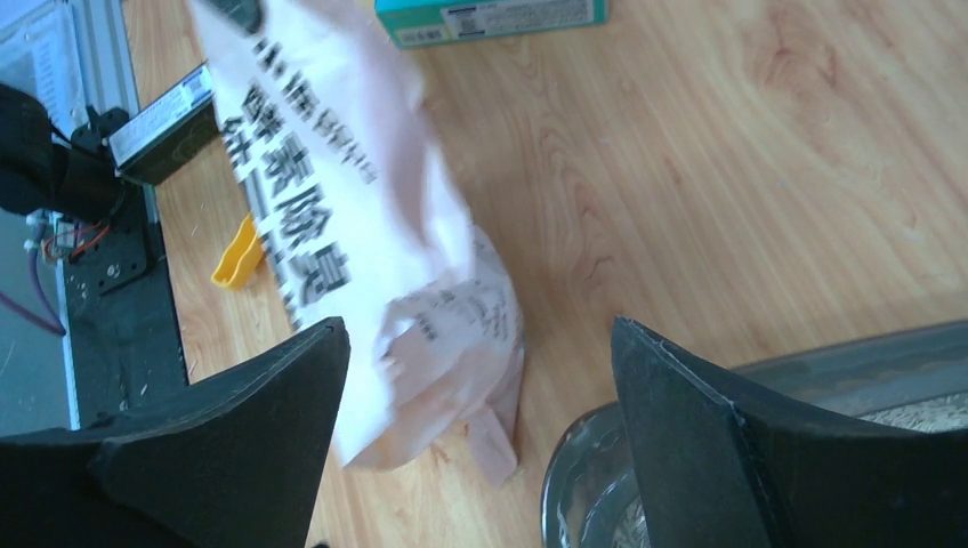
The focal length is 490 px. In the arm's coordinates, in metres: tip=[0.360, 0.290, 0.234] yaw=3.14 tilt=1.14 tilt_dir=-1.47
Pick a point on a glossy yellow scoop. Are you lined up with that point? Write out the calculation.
Glossy yellow scoop: pixel (243, 254)
Where the gripper would land if it went straight down: (542, 368)
Offset right in the image: about -0.253 m
Offset up in the image: about 0.101 m
Image right, in the arm's axes = (cos(yaw), sin(yaw)) = (cos(3.14), sin(3.14)) = (-1.000, 0.002)
Image up, in the arm's axes = (-sin(yaw), cos(yaw)) = (-0.002, -1.000)
Move = offset right * image right + offset up * image up = -0.253 * (-1.000, 0.002) + 0.101 * (-0.002, -1.000) = (0.253, -0.102) m
Goal = tip + move = (0.360, 0.290) + (0.253, -0.102) = (0.613, 0.188) m
Distance to move = sqrt(0.253^2 + (-0.102)^2) = 0.273 m
Lined up (within 0.02 m)? 0.273 >= 0.02, so no
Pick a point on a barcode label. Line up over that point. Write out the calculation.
Barcode label: pixel (421, 34)
Where the gripper would land if it went straight down: (542, 368)
Offset right in the image: about -0.092 m
Offset up in the image: about 0.286 m
Image right, in the arm's axes = (cos(yaw), sin(yaw)) = (cos(3.14), sin(3.14)) = (-1.000, 0.002)
Image up, in the arm's axes = (-sin(yaw), cos(yaw)) = (-0.002, -1.000)
Move = offset right * image right + offset up * image up = -0.092 * (-1.000, 0.002) + 0.286 * (-0.002, -1.000) = (0.091, -0.286) m
Goal = tip + move = (0.360, 0.290) + (0.091, -0.286) = (0.451, 0.004) m
Distance to move = sqrt(0.091^2 + (-0.286)^2) = 0.300 m
Lined up before moving (within 0.02 m)? 0.300 >= 0.02, so no
